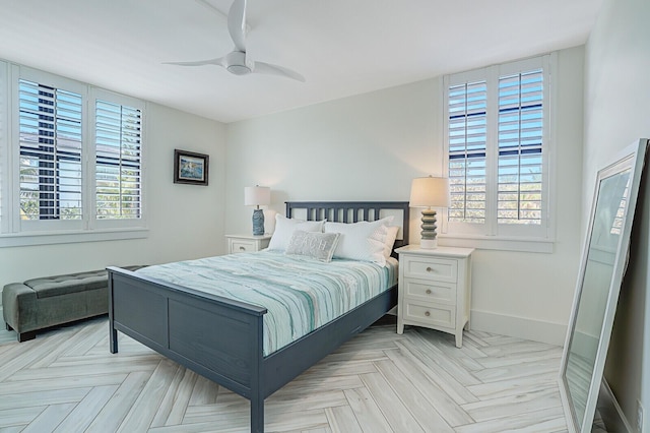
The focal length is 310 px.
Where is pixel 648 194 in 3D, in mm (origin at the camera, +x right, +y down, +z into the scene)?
(1471, -99, 1427)

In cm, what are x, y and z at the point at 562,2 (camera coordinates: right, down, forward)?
(164, -148, 217)

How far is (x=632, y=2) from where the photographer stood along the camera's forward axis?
1.62 meters

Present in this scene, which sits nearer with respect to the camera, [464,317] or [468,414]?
[468,414]

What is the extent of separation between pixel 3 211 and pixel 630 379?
498cm

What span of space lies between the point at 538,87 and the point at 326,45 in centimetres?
201

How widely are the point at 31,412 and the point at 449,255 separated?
10.3ft

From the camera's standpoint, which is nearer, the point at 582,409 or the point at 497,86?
the point at 582,409

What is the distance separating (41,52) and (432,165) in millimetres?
3964

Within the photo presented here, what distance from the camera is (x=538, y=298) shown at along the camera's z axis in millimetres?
2943

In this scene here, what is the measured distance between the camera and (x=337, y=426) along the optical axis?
5.91 ft

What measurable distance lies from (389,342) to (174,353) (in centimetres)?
185

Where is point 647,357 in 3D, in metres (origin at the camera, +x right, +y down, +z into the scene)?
(1.34, 0.58, 1.30)

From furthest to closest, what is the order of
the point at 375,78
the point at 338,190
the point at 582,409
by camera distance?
the point at 338,190 → the point at 375,78 → the point at 582,409

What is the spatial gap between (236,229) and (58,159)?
247 cm

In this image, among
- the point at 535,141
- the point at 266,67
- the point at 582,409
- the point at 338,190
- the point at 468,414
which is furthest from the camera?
the point at 338,190

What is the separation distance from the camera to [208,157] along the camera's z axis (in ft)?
16.8

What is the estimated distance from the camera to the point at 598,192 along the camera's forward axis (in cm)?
209

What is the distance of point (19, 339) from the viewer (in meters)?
2.86

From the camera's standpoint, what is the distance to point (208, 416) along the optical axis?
74.3 inches

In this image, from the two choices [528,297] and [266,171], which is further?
[266,171]

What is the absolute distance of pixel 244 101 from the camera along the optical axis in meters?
4.25

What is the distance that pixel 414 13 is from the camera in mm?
2283
